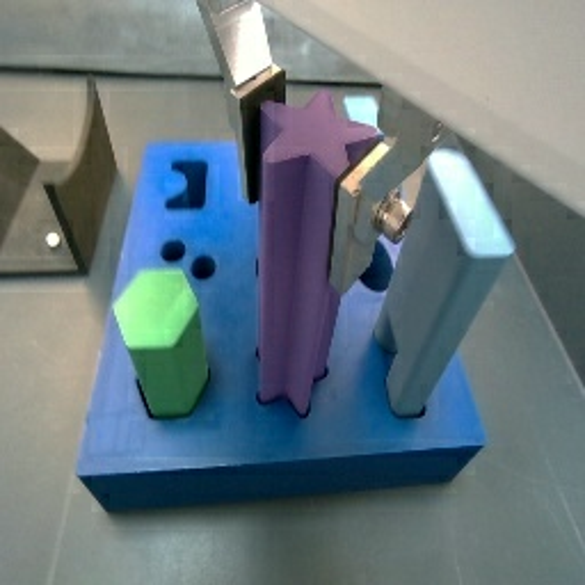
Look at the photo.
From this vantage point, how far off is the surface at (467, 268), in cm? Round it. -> Looks like 14 cm.
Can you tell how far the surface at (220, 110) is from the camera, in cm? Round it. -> Depth: 45 cm.
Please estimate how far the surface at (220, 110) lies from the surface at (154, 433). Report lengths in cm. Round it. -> I'd say 34 cm.
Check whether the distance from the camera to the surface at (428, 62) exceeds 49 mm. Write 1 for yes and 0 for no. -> 1
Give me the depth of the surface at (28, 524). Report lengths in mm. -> Maybe 214 mm.
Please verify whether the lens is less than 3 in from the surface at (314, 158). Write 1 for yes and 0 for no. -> 0
